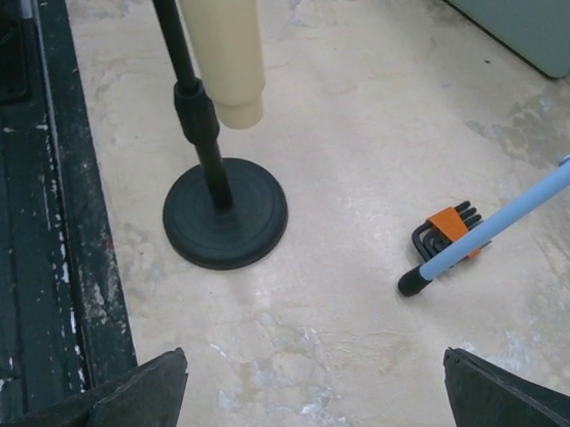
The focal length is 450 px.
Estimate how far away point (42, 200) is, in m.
0.403
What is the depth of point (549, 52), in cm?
47.4
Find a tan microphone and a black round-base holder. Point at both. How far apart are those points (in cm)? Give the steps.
Tan microphone: at (227, 26), depth ≈ 19.5 cm
Black round-base holder: at (224, 239), depth ≈ 37.7 cm
Difference in the image plane ≈ 9.7 cm
Depth difference = 37.7 - 19.5 = 18.2 cm
Straight-line distance = sqrt(difference in the image plane^2 + depth difference^2) = sqrt(9.7^2 + 18.2^2) = 20.6 cm
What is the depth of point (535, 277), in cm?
38.9
